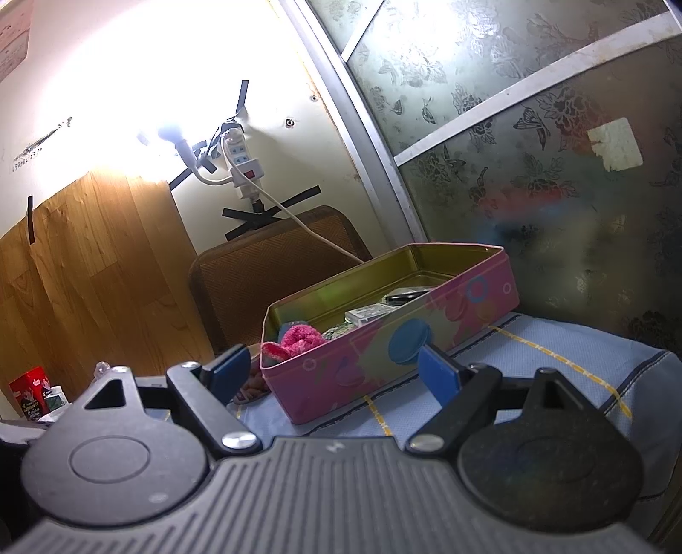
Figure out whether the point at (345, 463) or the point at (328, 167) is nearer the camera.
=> Should be the point at (345, 463).
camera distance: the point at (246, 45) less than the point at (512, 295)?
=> No
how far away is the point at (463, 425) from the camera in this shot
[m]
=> I'd say 0.062m.
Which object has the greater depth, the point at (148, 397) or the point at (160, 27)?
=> That would be the point at (160, 27).
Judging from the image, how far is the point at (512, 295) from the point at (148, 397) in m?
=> approx 0.380m
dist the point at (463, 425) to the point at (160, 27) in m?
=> Roughly 1.057m.
